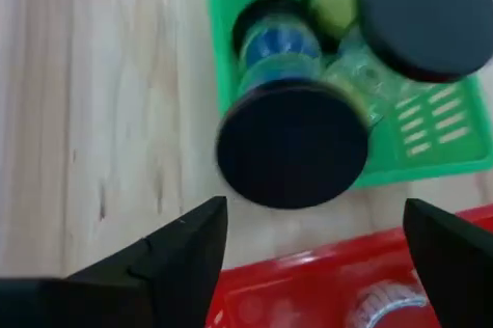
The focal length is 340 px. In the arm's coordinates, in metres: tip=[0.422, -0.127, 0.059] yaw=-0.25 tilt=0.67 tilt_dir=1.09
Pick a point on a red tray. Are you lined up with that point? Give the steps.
Red tray: pixel (285, 297)
Going straight down, the gripper lands at: (315, 212)
Offset right in the picture ≈ 0.003 m
Offset up in the picture ≈ -0.033 m
Picture right, in the arm's axes = (cos(yaw), sin(yaw)) = (cos(-0.25), sin(-0.25)) = (0.969, -0.247)
Picture up, in the arm's axes = (-sin(yaw), cos(yaw)) = (0.247, 0.969)
Move = offset right · picture right + offset up · picture up = 0.003 · (0.969, -0.247) + (-0.033) · (0.247, 0.969) = (-0.005, -0.033) m
Target = tip + move = (0.422, -0.127) + (-0.005, -0.033) = (0.417, -0.160) m
Distance to move = √((-0.005)² + (-0.033)²) = 0.033 m
Lined up (within 0.02 m)? 0.033 ≥ 0.02, so no
